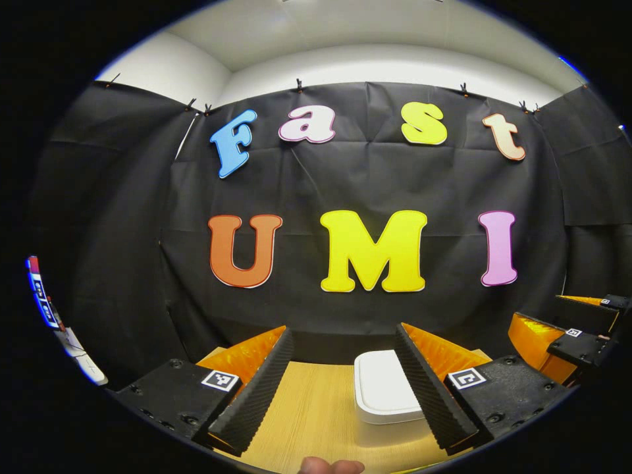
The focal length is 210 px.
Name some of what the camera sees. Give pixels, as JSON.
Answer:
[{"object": "garbage bin", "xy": [382, 395]}, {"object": "light wooden table", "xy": [316, 408]}]

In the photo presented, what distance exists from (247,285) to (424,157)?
0.784 m

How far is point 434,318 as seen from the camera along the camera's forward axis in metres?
0.544

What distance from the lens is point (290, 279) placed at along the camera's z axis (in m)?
0.649

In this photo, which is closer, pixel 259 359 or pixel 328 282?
pixel 259 359

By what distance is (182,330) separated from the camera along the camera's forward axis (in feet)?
2.163

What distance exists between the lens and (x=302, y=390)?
467 mm

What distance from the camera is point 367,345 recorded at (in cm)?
58.1

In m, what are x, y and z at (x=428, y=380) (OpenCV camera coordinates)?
(0.047, 0.074, 0.063)

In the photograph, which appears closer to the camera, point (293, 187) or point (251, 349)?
point (251, 349)

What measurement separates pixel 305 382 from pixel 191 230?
71.0cm

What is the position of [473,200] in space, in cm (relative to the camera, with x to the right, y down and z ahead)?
(52.2, -14.5, 55.3)

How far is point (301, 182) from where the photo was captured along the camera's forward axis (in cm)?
68.2

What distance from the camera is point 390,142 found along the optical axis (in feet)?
2.137

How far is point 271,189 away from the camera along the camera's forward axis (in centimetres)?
69.6

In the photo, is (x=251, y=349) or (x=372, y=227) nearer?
(x=251, y=349)

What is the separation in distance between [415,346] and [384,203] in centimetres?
58.2

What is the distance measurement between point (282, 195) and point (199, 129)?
0.602m
